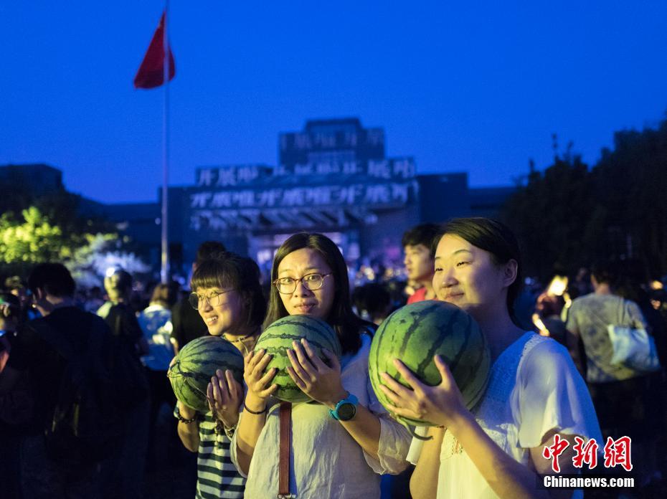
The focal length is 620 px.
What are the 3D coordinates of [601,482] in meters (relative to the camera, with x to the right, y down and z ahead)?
(1.00, 0.87, 2.30)

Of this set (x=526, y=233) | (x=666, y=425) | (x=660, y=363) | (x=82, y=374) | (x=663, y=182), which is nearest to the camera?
(x=82, y=374)

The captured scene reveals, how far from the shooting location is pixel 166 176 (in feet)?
88.2

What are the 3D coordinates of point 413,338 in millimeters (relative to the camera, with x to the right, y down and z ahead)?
(264, 292, 2035)

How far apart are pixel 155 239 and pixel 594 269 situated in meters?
61.0

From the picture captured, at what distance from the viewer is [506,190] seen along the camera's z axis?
6016 cm

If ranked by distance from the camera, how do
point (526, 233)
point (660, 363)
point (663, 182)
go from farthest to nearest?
1. point (526, 233)
2. point (663, 182)
3. point (660, 363)

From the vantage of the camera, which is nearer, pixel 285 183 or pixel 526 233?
pixel 526 233

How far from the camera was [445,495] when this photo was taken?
2.20 m

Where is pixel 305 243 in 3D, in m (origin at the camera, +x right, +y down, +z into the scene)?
(-0.13, -0.03, 2.97)

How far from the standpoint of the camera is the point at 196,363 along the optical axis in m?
3.00

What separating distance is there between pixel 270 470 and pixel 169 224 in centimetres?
6061

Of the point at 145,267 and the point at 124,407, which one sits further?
the point at 145,267

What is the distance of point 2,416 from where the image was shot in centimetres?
479

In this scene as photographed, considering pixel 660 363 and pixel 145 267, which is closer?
pixel 660 363

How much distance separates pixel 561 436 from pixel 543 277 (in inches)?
1314

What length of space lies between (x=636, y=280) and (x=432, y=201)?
47.2m

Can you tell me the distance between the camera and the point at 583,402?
1968mm

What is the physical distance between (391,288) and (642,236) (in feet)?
68.4

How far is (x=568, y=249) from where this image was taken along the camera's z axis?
1346 inches

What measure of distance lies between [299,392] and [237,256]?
134 centimetres

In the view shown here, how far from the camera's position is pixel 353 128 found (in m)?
63.2

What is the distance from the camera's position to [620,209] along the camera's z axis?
3472 centimetres
